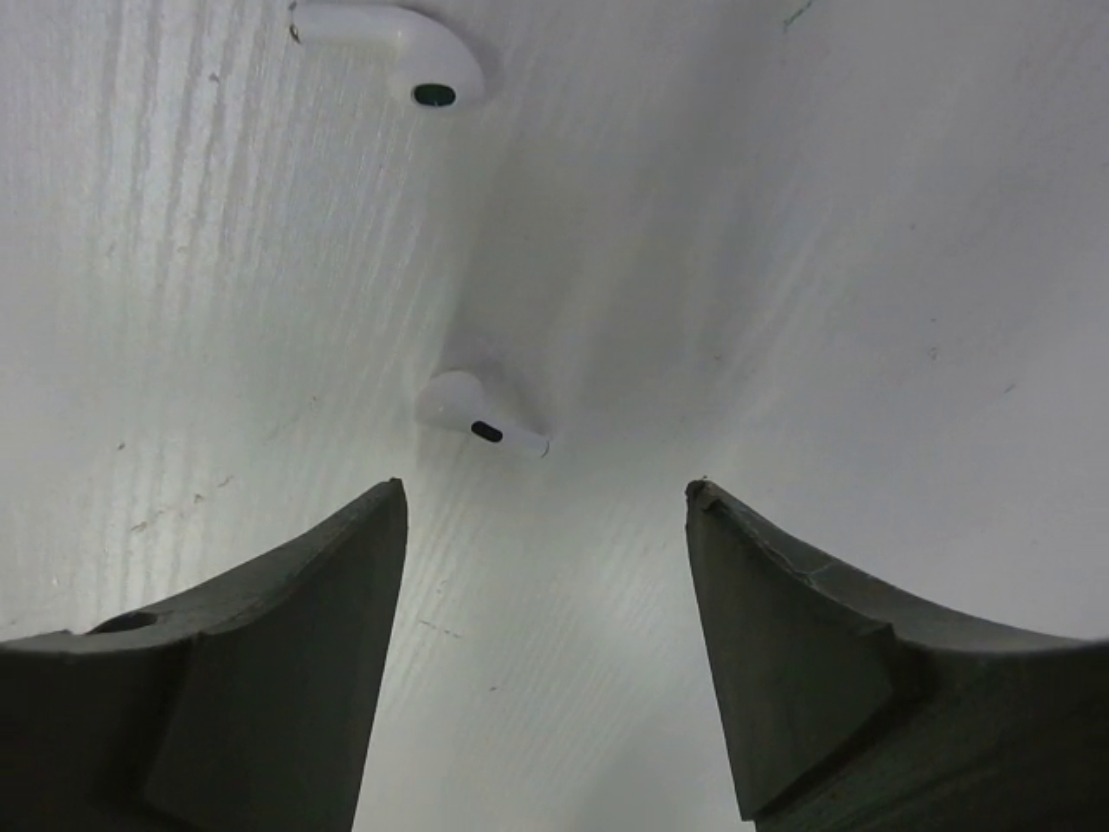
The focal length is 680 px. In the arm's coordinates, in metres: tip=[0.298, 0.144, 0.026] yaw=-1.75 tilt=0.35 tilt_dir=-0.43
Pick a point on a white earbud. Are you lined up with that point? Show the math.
White earbud: at (437, 73)
Spot straight below the gripper: (539, 447)
Gap right in the image ~ -0.017 m
Gap up in the image ~ 0.083 m
Image right, in the arm's axes = (cos(yaw), sin(yaw)) = (cos(-1.75), sin(-1.75)) = (-0.178, -0.984)
Image up, in the arm's axes = (-sin(yaw), cos(yaw)) = (0.984, -0.178)
Move = gap right * image right + gap up * image up = -0.017 * (-0.178, -0.984) + 0.083 * (0.984, -0.178) = (0.085, 0.002) m
Target = tip + move = (0.298, 0.144) + (0.085, 0.002) = (0.383, 0.146) m
Length of the move = sqrt(0.085**2 + 0.002**2) = 0.085 m
Lined up (within 0.02 m)? 0.085 >= 0.02, so no
